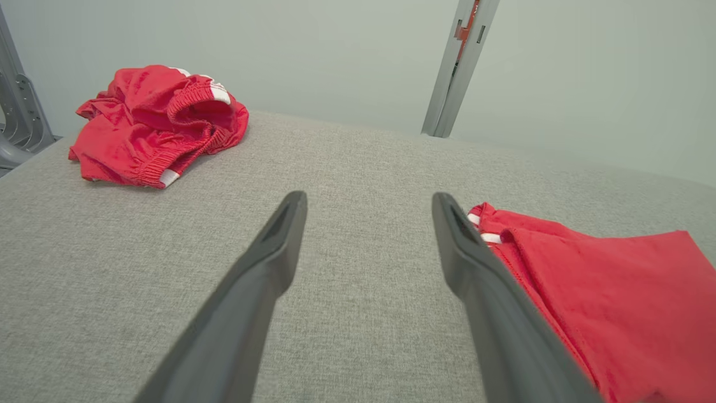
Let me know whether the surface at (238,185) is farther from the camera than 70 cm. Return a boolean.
false

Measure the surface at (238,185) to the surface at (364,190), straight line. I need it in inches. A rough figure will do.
~5 in

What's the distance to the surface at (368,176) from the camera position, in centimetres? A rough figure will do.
~33 cm

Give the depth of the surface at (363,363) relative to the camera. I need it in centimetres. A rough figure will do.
~19 cm

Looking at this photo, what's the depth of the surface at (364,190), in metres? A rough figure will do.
~0.31 m

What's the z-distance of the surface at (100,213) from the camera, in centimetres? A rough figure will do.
~24 cm

